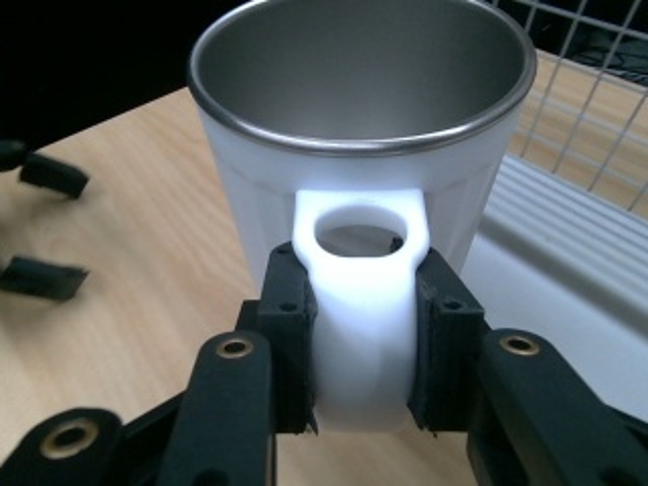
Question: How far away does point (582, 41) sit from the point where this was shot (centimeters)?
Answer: About 160.6 centimeters from the camera.

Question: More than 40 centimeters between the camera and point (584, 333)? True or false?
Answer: False.

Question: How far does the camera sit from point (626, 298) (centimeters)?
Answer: The depth is 23.7 centimeters.

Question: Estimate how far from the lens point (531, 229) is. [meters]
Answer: I'd estimate 0.270 meters.

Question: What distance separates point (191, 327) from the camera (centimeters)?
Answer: The camera is 24.7 centimeters from point (191, 327).

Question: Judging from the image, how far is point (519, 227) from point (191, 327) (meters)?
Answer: They're about 0.204 meters apart.

